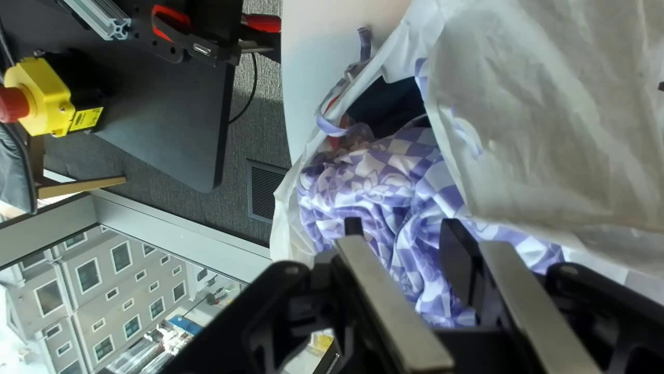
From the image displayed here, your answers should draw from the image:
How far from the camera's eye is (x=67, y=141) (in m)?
1.835

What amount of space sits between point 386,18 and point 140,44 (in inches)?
10.67

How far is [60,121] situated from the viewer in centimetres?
44.8

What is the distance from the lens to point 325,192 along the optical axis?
251 millimetres

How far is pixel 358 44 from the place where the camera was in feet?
1.017

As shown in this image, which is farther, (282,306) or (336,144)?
(336,144)

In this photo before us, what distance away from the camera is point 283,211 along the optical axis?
297 mm

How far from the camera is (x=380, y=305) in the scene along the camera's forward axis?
3.61 inches

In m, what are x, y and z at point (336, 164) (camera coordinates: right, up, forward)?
(0.002, 0.016, 0.247)

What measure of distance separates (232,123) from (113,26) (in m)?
0.995

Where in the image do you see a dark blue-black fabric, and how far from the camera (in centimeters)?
(389,104), 25.3 centimeters

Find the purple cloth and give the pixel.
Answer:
[404, 229]

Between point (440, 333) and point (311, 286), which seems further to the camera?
point (311, 286)

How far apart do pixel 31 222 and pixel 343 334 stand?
72.34 inches

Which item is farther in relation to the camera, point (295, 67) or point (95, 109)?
point (95, 109)

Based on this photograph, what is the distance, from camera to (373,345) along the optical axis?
0.290 feet

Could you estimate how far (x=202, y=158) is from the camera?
44.1 cm

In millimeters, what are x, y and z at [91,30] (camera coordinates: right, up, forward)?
(-279, 183, 439)

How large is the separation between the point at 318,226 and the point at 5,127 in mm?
1541
